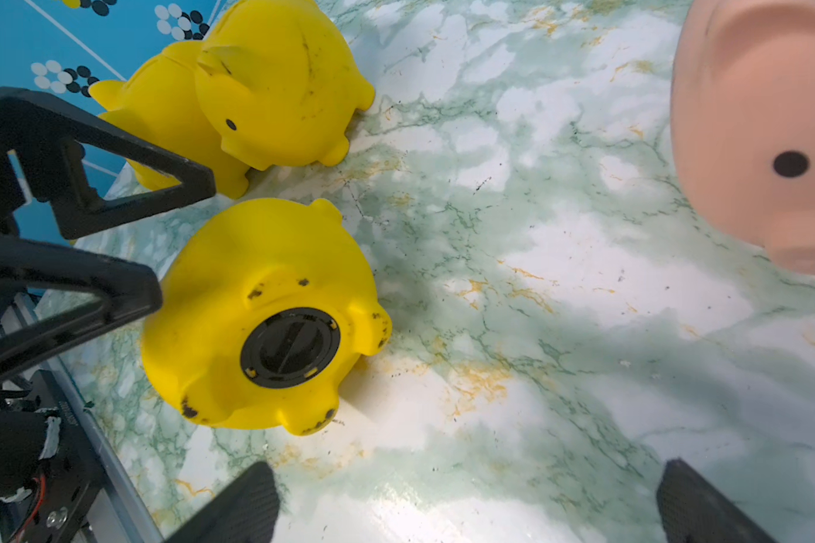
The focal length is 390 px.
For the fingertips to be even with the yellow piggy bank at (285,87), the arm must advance 215 millimetres.
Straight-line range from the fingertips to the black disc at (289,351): 119 millimetres.
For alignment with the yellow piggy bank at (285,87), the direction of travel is left.
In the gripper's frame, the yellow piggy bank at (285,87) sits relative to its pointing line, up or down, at 67 millimetres up.
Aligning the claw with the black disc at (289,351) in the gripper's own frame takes 80 millimetres left and 30 millimetres down.
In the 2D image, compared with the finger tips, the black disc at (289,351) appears higher.
